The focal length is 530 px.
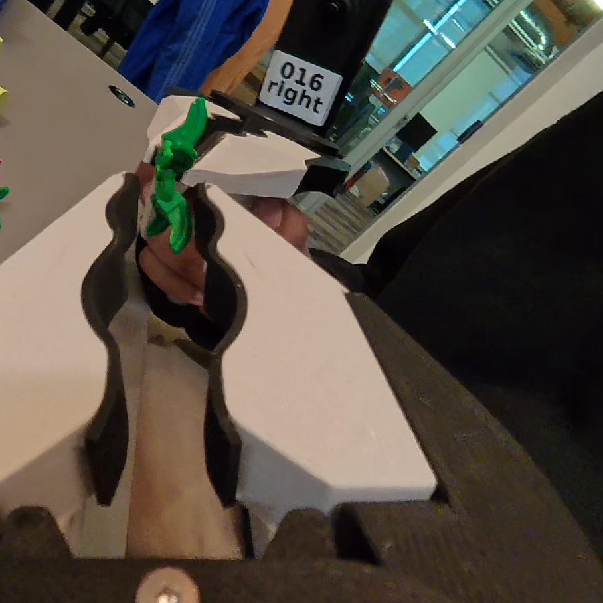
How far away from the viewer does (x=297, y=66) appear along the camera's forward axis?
0.277 m

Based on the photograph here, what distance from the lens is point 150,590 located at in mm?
53

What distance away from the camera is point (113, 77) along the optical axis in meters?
0.539

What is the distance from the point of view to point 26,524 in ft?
0.187

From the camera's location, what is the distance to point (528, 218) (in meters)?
0.309

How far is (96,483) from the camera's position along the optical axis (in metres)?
0.071

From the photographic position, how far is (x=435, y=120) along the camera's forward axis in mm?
5154

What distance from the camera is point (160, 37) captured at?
1.819m

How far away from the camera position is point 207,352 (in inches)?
12.20
